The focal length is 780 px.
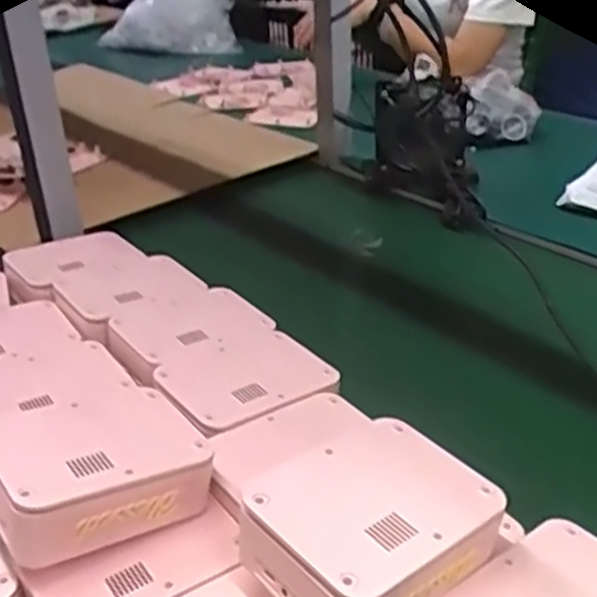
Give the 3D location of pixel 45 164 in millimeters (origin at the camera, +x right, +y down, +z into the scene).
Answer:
(-279, -147, 865)

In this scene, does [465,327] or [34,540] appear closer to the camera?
[34,540]

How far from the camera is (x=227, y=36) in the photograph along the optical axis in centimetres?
176.1

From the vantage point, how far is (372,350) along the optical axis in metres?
1.149

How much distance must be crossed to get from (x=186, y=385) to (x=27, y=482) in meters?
0.181

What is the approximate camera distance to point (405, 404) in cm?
117.9

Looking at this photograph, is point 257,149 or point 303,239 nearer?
point 303,239

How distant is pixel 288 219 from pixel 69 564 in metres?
0.659

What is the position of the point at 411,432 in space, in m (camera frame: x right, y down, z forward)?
(0.070, 0.082, 0.482)

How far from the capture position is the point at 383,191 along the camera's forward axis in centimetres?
107.9

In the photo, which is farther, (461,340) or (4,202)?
(461,340)

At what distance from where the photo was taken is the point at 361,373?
1155 millimetres

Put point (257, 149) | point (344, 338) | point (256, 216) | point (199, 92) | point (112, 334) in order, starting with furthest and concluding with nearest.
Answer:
point (199, 92) → point (257, 149) → point (344, 338) → point (256, 216) → point (112, 334)

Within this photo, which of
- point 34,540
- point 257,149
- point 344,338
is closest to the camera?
point 34,540

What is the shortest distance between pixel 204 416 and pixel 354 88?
681 millimetres

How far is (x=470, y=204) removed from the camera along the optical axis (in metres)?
0.968

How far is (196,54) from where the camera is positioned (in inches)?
67.56

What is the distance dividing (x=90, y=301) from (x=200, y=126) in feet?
2.141

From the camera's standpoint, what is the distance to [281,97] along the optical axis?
141.3 centimetres

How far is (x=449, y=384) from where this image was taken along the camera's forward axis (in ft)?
3.864

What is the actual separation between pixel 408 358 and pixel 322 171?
30.7 centimetres

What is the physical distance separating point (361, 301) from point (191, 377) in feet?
1.782

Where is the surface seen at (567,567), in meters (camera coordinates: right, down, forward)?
(0.153, 0.153, 0.446)
